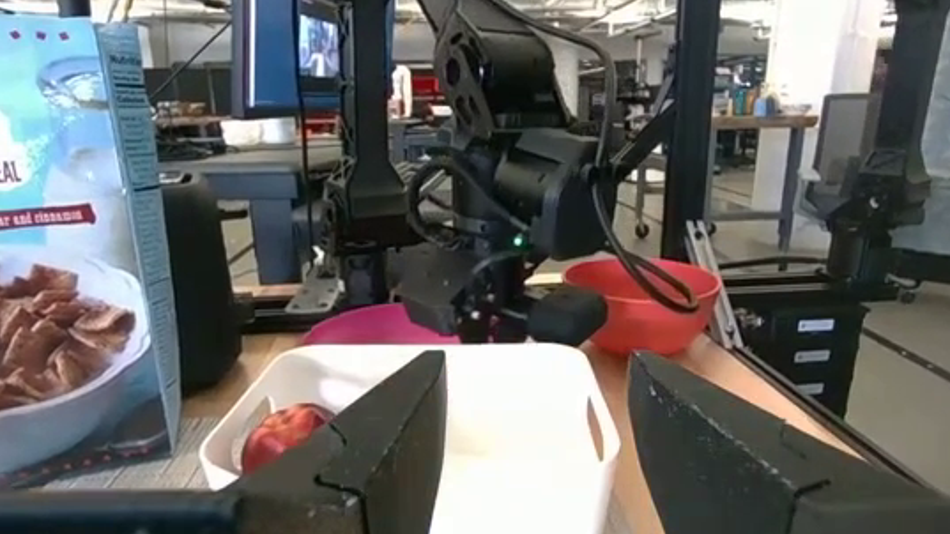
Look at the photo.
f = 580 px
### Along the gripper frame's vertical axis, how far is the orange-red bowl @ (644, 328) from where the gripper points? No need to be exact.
Go 0.16 m down.

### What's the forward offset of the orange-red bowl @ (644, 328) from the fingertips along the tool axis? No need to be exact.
Roughly 0.36 m ahead of the tips.

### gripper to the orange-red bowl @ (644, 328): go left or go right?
I'd say right.

